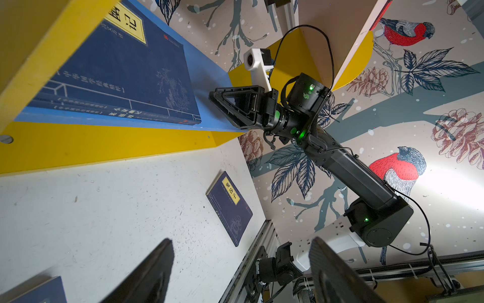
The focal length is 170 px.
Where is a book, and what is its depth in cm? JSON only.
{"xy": [48, 293], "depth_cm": 17.6}
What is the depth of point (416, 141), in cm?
63.8
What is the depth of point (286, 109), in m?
0.36
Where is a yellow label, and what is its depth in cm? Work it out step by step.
Position in the image: (229, 187)
Opposite edges: (224, 179), (237, 202)
Span in the image = √((237 − 224)² + (202 − 179)²) = 26 px
Actual span ≈ 9.1 cm
Depth = focal length × actual span / span in the image = 170 × 9.1 / 26 = 59.5 cm
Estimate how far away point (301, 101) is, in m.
0.33
